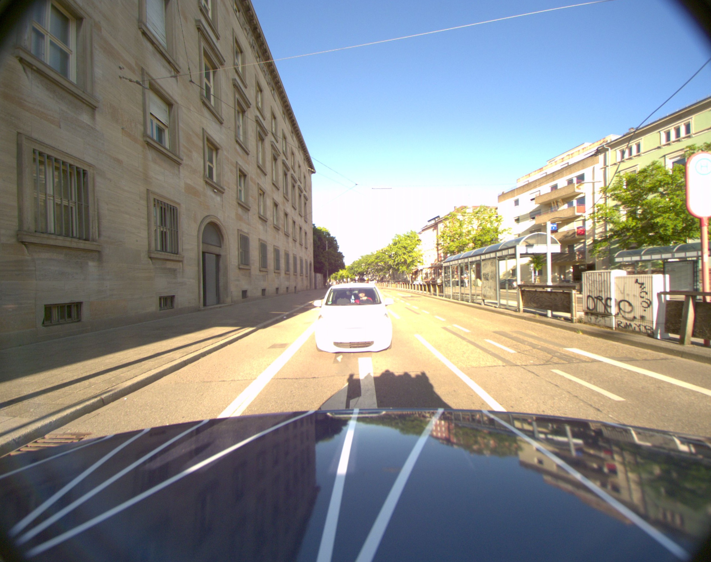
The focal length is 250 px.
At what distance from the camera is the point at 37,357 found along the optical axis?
522cm

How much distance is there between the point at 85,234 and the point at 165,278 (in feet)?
10.0

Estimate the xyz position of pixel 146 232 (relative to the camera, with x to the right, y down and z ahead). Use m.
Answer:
(-7.44, -1.80, 8.82)

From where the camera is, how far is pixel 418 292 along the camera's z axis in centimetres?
2675

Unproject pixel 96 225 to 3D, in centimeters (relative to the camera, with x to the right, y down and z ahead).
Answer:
(-744, -167, 714)

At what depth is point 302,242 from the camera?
33.6 meters

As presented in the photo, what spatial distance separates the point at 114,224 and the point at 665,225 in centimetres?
3237

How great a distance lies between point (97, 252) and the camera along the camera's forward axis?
706 cm

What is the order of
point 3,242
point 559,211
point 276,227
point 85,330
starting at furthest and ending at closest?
1. point 559,211
2. point 276,227
3. point 85,330
4. point 3,242

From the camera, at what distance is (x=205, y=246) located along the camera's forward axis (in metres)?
12.7

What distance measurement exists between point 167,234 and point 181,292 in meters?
2.41

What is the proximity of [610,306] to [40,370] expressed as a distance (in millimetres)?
11996

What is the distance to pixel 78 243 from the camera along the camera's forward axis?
669 cm

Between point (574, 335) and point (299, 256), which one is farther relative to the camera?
point (299, 256)

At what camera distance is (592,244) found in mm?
29450

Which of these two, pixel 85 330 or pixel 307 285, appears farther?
pixel 307 285

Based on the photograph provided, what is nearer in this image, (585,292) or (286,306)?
(585,292)

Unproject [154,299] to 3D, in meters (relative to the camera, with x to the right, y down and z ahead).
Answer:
(-7.39, 0.57, 9.11)

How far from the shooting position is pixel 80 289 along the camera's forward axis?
264 inches

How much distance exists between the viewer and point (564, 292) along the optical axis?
23.8ft

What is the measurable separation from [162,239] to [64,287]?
4.28 meters

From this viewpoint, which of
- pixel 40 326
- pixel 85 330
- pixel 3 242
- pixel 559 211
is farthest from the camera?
pixel 559 211

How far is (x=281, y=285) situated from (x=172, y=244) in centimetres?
1414
